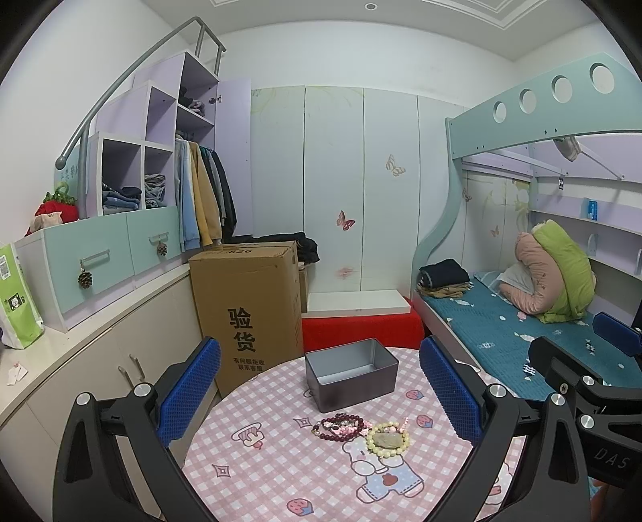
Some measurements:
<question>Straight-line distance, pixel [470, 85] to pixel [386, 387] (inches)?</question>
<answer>It comes to 87.2 in.</answer>
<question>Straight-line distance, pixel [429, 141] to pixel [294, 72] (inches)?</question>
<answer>It comes to 42.5 in.</answer>
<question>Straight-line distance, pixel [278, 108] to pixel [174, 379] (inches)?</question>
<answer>It comes to 70.0 in.</answer>
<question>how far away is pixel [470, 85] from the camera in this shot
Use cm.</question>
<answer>132.1 cm or so.</answer>
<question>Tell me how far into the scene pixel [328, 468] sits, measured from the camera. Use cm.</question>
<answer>It's roughly 25.5 cm from the lens.</answer>
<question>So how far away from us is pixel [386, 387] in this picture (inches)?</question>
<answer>The camera is 15.2 in from pixel [386, 387].</answer>
